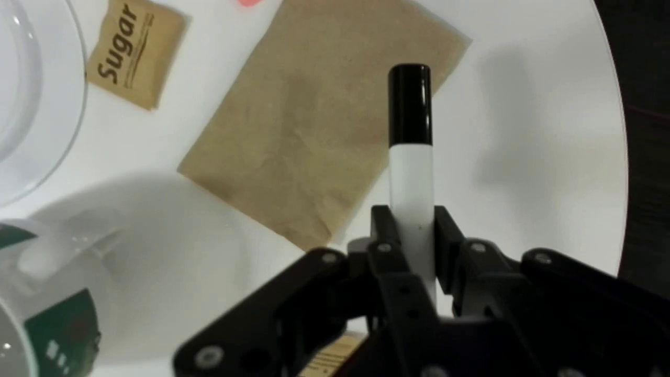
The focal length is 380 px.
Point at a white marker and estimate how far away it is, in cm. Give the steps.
Pixel: (410, 122)
Opposite edges: (390, 185), (433, 183)
Span in pixels = √((433 − 390)² + (185 − 183)²) = 43 px
Actual span ≈ 1.7 cm
Distance = focal length × actual span ÷ span in pixels = 380 × 1.7 ÷ 43 = 15.0 cm
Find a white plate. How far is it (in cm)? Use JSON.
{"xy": [40, 42], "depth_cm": 23.0}
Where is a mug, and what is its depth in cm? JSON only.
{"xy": [56, 286], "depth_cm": 19.0}
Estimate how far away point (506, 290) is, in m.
0.098
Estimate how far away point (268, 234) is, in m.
0.244
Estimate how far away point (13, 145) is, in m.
0.237
